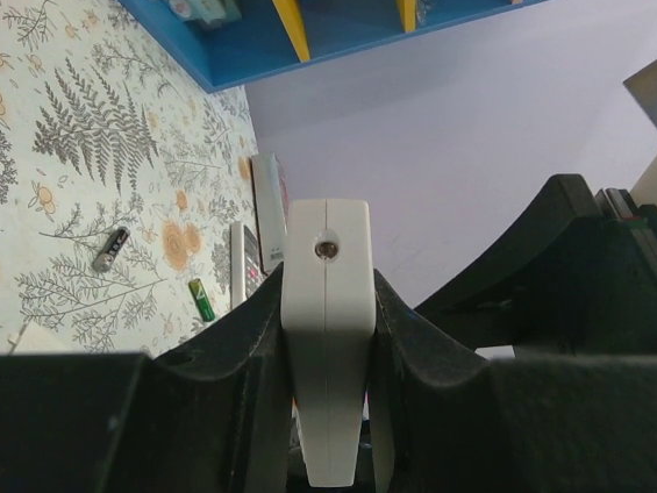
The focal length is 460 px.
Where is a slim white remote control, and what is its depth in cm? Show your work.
Pixel: (327, 334)
Edges: (287, 343), (370, 343)
Size in pixels = 370 - 287 = 83 px
True size ≈ 1.8 cm
Depth = focal length · true size / size in pixels = 460 · 1.8 / 83 = 10.0 cm
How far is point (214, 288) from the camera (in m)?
0.48
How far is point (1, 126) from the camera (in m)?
0.25
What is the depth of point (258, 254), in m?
0.61
